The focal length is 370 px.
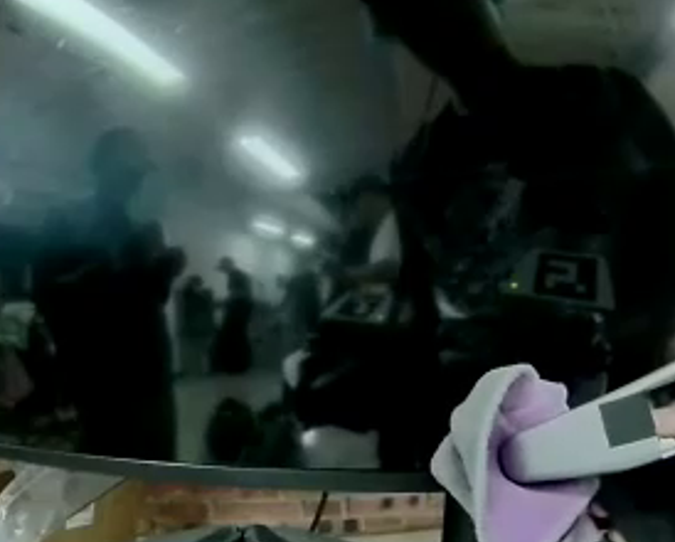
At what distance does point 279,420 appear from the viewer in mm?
230

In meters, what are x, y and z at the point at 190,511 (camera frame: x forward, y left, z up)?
(0.861, 0.397, -0.687)

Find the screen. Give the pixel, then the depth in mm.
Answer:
[264, 139], 263 mm

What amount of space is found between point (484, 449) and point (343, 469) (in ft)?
0.340

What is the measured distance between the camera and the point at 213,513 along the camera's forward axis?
875mm

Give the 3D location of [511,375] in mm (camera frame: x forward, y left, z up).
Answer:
(182, -89, -49)

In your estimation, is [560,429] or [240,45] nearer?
[560,429]

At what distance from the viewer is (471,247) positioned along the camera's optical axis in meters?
0.252

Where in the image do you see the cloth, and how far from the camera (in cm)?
[506, 459], 17.4 cm

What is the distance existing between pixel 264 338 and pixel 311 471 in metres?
0.095

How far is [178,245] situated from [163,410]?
0.119 meters

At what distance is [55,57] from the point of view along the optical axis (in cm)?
27.3

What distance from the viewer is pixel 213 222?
9.87 inches

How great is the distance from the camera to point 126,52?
27.4cm

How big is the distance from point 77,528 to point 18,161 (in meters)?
0.490

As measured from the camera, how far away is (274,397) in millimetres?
232

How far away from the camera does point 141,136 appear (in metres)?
0.261

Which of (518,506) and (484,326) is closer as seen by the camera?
(518,506)
